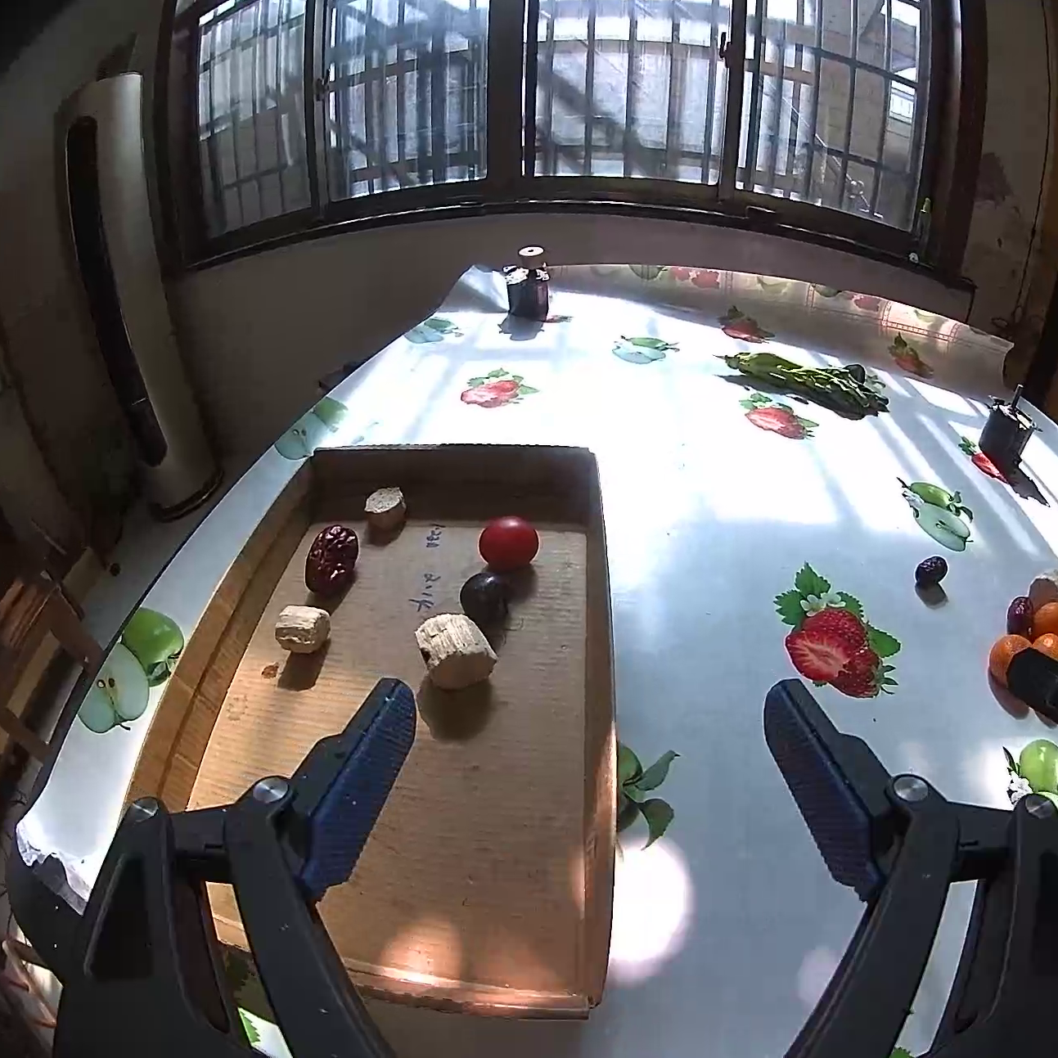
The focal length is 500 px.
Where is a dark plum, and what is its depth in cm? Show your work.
Pixel: (485, 596)
Edge pixels: (468, 579), (507, 620)
Size in pixels = sqrt((507 - 468)^2 + (620 - 579)^2) = 57 px
Real size ≈ 2.8 cm
Depth = focal length * real size / size in pixels = 500 * 2.8 / 57 = 24.6 cm
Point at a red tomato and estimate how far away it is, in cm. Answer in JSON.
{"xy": [508, 541], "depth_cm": 26.4}
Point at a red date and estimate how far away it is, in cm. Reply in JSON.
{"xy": [332, 557], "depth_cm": 25.4}
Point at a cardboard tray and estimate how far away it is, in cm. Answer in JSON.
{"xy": [447, 813], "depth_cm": 17.6}
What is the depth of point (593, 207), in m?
1.068
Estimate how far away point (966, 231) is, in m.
0.893
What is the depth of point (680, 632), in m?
0.253
